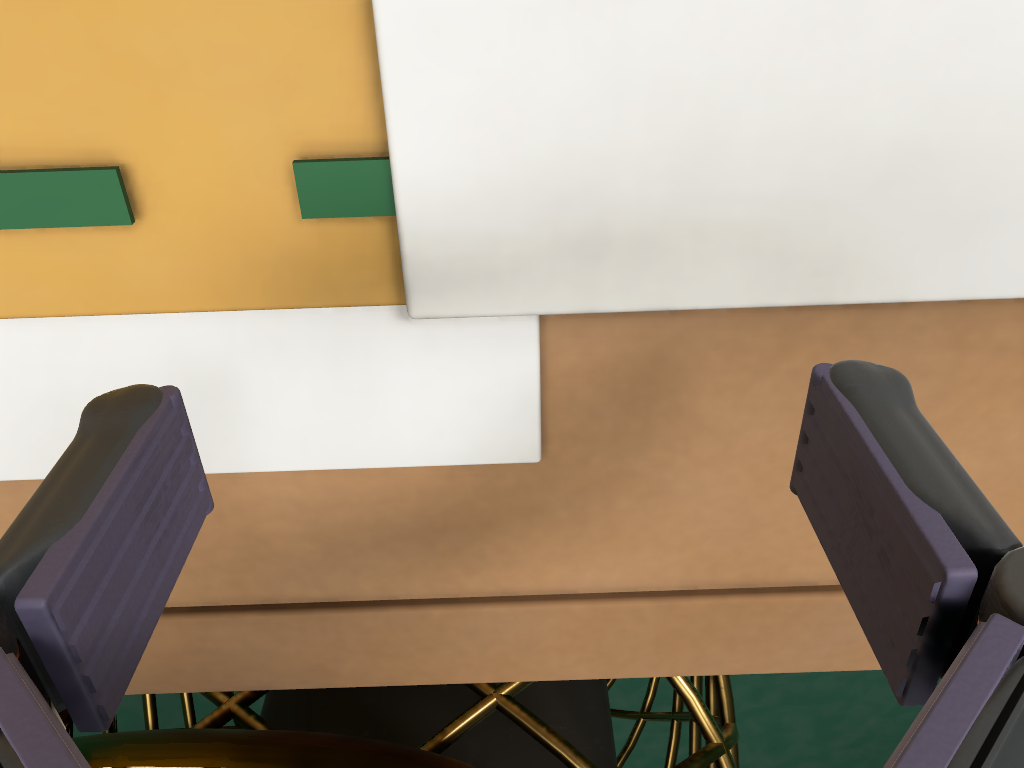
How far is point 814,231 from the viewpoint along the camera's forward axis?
0.178 meters

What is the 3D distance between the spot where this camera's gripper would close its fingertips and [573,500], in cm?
10.4

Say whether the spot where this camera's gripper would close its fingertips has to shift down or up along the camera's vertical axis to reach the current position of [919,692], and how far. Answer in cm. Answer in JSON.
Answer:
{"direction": "down", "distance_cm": 3.0}

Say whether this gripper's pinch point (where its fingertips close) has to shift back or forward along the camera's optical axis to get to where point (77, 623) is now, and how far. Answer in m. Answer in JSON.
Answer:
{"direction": "back", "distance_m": 0.037}

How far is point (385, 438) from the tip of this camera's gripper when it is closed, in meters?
0.088

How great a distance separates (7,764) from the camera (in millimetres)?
77

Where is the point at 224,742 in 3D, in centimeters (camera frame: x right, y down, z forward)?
(-9.6, 12.0, 28.2)

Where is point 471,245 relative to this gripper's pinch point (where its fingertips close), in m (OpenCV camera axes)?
(-0.006, -0.037, 0.042)

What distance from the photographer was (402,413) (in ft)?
0.703

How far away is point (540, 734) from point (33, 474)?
0.243 metres

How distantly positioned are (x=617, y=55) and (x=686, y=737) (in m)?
1.537

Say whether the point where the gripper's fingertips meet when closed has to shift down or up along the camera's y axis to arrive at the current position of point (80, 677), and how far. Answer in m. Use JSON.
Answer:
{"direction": "down", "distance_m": 0.027}

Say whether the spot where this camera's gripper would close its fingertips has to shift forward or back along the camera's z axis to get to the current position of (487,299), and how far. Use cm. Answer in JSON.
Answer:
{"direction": "forward", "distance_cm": 4.9}

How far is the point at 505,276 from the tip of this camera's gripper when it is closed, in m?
0.056

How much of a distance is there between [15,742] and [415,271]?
120 millimetres

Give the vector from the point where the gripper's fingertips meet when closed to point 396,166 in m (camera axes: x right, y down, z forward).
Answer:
(-0.021, -0.051, 0.032)

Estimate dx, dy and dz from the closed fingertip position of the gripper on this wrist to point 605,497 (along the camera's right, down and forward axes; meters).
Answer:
(0.028, 0.024, 0.099)

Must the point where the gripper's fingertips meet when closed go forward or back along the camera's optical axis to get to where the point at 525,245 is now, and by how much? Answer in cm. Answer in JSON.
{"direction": "forward", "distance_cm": 4.2}

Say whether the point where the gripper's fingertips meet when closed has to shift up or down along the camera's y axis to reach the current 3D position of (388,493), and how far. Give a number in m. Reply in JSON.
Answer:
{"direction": "down", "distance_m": 0.022}

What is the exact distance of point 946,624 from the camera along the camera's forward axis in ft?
0.317
